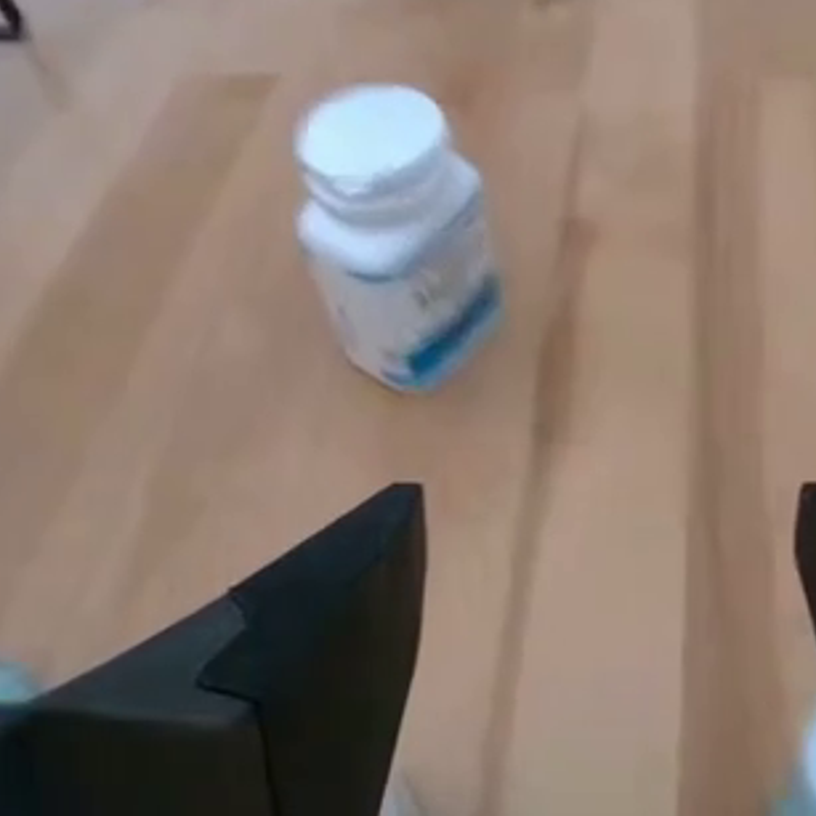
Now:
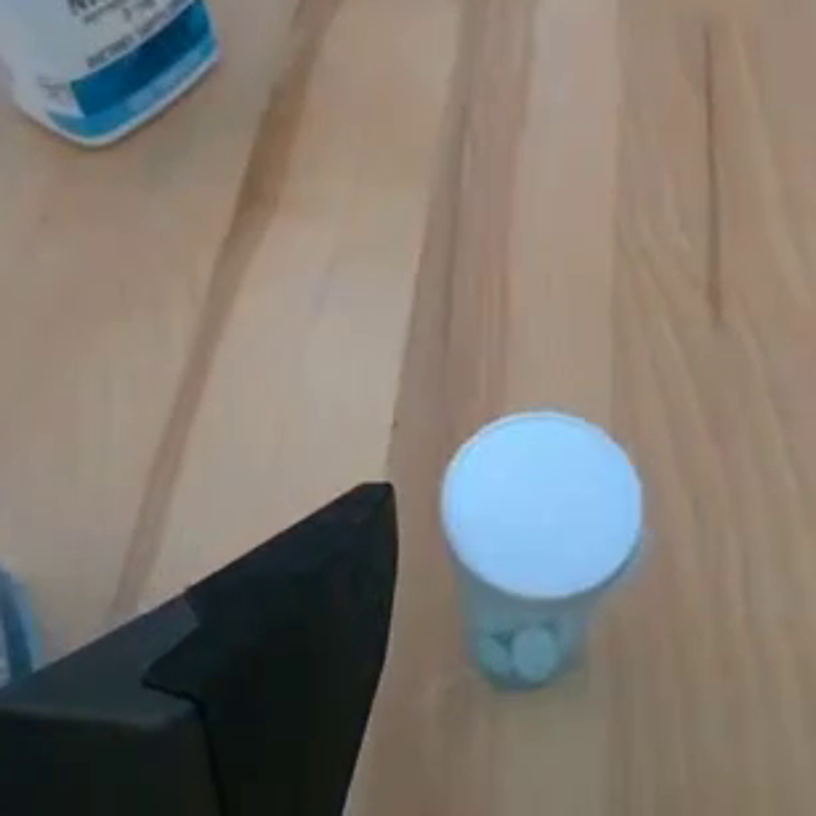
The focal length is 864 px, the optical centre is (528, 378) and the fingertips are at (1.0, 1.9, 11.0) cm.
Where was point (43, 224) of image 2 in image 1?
[380, 456]
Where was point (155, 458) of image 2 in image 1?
[497, 667]
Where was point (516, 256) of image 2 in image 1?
[768, 484]
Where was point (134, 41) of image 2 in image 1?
[455, 318]
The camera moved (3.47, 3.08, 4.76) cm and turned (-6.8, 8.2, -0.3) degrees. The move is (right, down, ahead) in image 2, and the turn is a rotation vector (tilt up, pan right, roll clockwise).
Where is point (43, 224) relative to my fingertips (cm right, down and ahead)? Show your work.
Match in image 1: (380, 456)
Lens distortion: small
With the camera's turn undone = (380, 456) rotated by (6.8, -8.2, 0.3) degrees = (249, 353)
Parallax in x = 249 - 43 = 206 px
Pixels from centre = 249 - 528 = -279 px
Depth = (focal length × move right - pixels from centre × move ahead) / parallax = (864 × 3.47 - (-279) × 4.76) / 206 = (2998.08 - (-1328.04)) / 206 = 4326.12 / 206 = 21.0 cm
Right of the camera = (x - centre x) × depth / focal length = (43 - 528) × 21.0 / 864 = -11.8 cm
Down from the camera = (y - centre y) × depth / focal length = (224 - 378) × 21.0 / 864 = -3.7 cm
Offset = (right, down, depth) - fingertips = (-11.8, -3.7, 21.0) - (1.0, 1.9, 11.0) = (-12.8, -5.6, 10.0) cm
Between the fingers? no
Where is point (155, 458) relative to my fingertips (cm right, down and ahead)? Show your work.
Match in image 1: (497, 667)
Lens distortion: small
With the camera's turn undone = (497, 667) rotated by (6.8, -8.2, 0.3) degrees = (373, 560)
Parallax in x = 373 - 155 = 218 px
Pixels from centre = 373 - 528 = -155 px
Depth = (focal length × move right - pixels from centre × move ahead) / parallax = (864 × 3.47 - (-155) × 4.76) / 218 = (2998.08 - (-737.8)) / 218 = 3735.88 / 218 = 17.1 cm
Right of the camera = (x - centre x) × depth / focal length = (155 - 528) × 17.1 / 864 = -7.4 cm
Down from the camera = (y - centre y) × depth / focal length = (458 - 378) × 17.1 / 864 = 1.6 cm
Offset = (right, down, depth) - fingertips = (-7.4, 1.6, 17.1) - (1.0, 1.9, 11.0) = (-8.4, -0.3, 6.1) cm
Between the fingers? no
